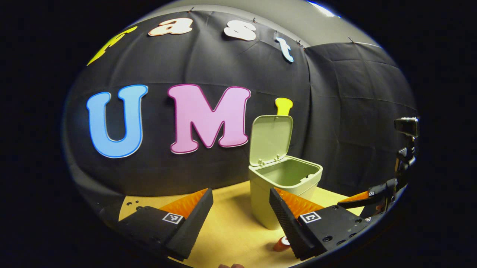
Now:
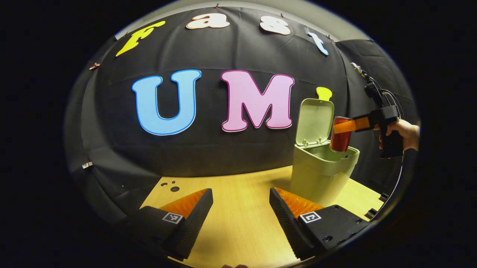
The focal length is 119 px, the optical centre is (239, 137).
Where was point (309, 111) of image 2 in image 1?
[264, 129]
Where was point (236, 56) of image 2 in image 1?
[188, 67]
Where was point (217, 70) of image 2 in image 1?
[166, 84]
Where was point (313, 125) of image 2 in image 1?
[269, 142]
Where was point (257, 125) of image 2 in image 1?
[209, 145]
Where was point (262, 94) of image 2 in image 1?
[214, 111]
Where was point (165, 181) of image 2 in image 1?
[129, 200]
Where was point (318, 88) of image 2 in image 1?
[277, 99]
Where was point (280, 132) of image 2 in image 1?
[236, 149]
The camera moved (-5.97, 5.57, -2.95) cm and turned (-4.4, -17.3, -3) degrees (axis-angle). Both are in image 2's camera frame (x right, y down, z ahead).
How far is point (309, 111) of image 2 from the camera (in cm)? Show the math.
Same point in image 1: (264, 129)
Lens distortion: too large to triangulate
Depth by eye ~ 37.8 cm
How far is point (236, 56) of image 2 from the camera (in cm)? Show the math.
Same point in image 1: (188, 67)
Lens distortion: too large to triangulate
Depth by eye ~ 41.5 cm
